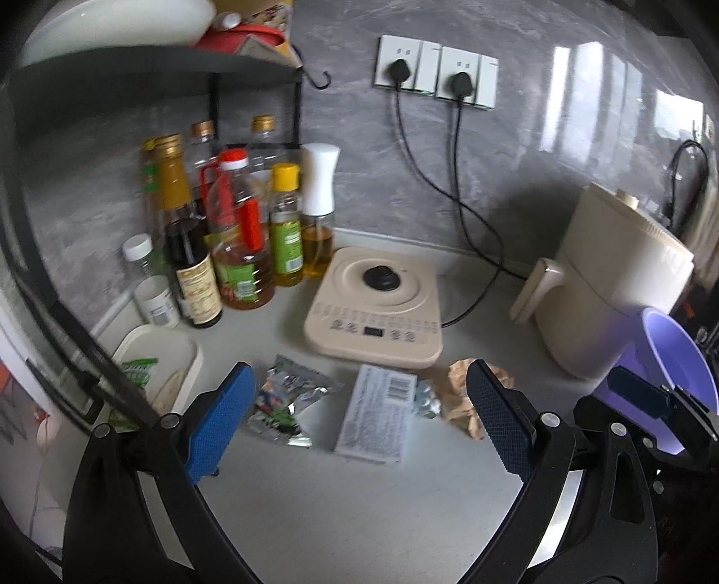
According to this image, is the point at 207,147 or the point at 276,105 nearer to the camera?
the point at 207,147

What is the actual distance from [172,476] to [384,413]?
23.2 centimetres

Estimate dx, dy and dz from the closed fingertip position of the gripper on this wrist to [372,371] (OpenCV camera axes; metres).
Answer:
(0.015, 0.056, 0.161)

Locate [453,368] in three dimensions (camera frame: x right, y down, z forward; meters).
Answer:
(0.099, 0.084, 0.271)

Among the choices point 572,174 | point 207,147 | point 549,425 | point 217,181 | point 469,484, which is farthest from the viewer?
point 572,174

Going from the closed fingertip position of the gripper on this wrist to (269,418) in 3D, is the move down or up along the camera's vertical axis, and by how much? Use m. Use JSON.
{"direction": "down", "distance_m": 0.082}

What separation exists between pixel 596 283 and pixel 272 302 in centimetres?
45.7

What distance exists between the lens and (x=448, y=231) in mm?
455

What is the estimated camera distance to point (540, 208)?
15.46 inches

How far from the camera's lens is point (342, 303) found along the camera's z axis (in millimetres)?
368

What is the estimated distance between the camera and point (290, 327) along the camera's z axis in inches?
14.24

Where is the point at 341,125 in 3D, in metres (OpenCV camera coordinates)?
(-0.026, -0.252, 0.374)

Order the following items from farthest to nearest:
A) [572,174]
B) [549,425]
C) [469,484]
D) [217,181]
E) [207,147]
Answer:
1. [572,174]
2. [207,147]
3. [217,181]
4. [469,484]
5. [549,425]

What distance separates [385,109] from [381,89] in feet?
0.110

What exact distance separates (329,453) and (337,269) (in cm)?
27.1

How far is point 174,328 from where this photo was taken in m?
0.326

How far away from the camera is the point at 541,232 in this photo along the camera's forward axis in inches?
16.48

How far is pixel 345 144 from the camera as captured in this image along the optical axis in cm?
39.3

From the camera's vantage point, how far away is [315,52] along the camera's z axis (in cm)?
30.1

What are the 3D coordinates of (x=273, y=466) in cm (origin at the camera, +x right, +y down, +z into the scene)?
(-8.1, 16.9, 21.4)

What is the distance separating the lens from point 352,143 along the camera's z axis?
0.391 m

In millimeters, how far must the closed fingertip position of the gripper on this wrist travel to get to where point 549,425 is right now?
91

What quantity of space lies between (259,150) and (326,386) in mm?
345

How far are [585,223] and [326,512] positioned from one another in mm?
463

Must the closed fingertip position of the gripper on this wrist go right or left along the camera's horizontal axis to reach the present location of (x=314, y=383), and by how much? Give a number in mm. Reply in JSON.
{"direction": "left", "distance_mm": 45}

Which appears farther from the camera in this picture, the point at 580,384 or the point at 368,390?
the point at 580,384
